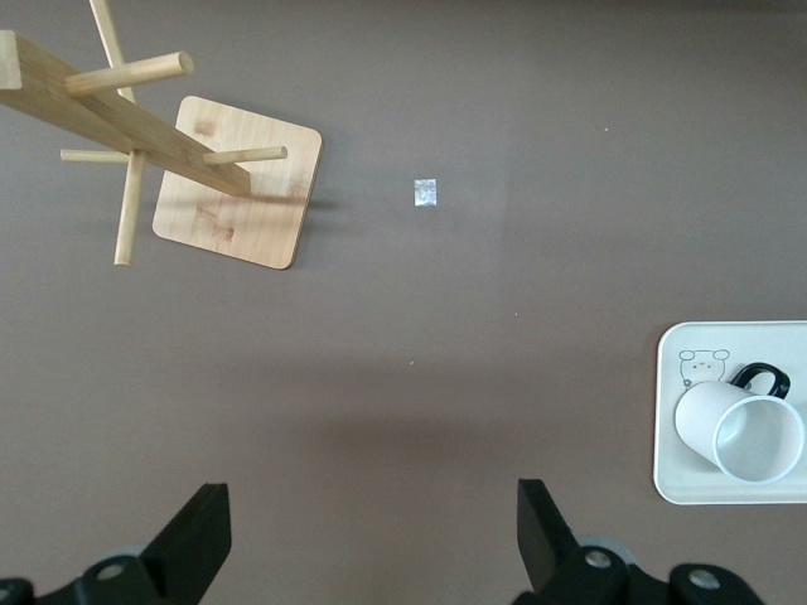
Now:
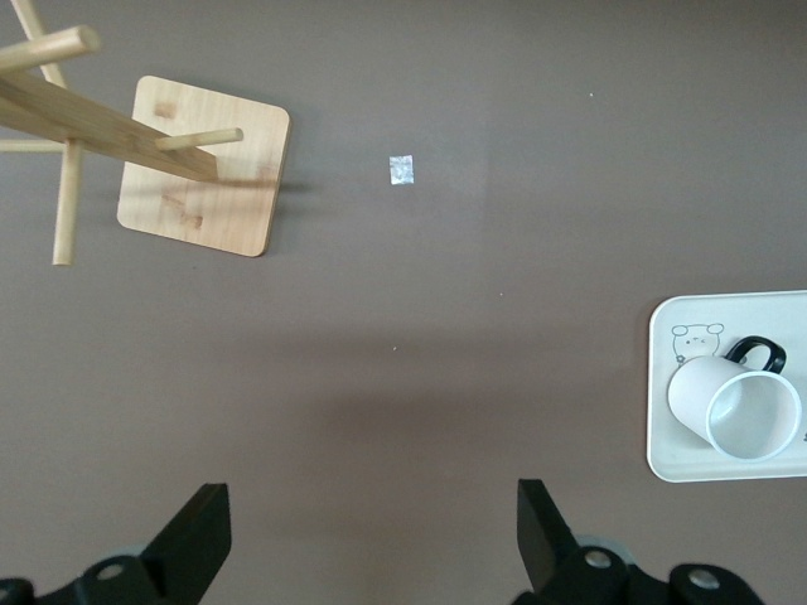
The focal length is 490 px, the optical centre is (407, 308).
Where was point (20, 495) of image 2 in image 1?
[37, 495]
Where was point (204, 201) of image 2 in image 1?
[237, 214]
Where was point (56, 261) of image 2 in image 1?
[117, 261]
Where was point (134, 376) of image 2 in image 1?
[157, 380]
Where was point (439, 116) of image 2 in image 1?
[463, 143]
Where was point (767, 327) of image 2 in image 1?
[771, 354]
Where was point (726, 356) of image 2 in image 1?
[732, 381]
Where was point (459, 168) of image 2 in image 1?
[480, 192]
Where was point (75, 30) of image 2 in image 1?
[175, 56]
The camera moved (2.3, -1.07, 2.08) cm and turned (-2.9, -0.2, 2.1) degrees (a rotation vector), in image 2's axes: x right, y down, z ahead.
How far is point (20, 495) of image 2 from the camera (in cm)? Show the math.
Match in image 1: (37, 495)
Lens distortion: small
Without the rotation = (37, 495) rotated by (2.9, 0.2, -2.1) degrees = (53, 480)
Parallax in x = 53 − 20 = 33 px
Pixels from centre = 53 − 407 = -354 px
Depth = (focal length × move right − pixels from centre × move ahead) / parallax = (490 × 2.3 − (-354) × 2.08) / 33 = (1127 − (-736.32)) / 33 = 1863.32 / 33 = 56.5 cm
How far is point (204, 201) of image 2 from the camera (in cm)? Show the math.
Match in image 1: (237, 214)
Lens distortion: small
Without the rotation = (237, 214) rotated by (2.9, 0.2, -2.1) degrees = (233, 195)
Parallax in x = 233 − 204 = 29 px
Pixels from centre = 233 − 407 = -174 px
Depth = (focal length × move right − pixels from centre × move ahead) / parallax = (490 × 2.3 − (-174) × 2.08) / 29 = (1127 − (-361.92)) / 29 = 1488.92 / 29 = 51.3 cm
